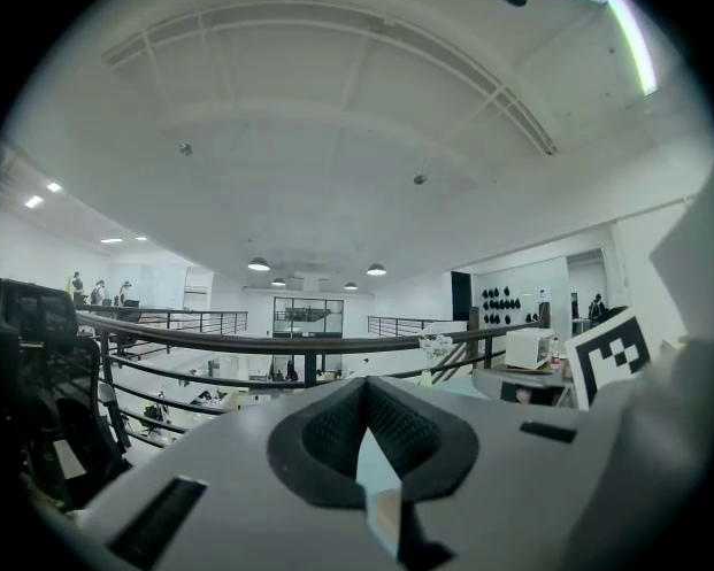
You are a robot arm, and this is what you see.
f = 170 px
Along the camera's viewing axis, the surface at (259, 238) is 440 centimetres out.
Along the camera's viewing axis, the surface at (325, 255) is 556 centimetres out.
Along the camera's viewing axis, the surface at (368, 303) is 825 centimetres out.
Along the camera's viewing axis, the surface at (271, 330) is 679 centimetres out.
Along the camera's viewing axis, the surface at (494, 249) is 235 centimetres out.
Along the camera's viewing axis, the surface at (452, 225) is 327 centimetres out.
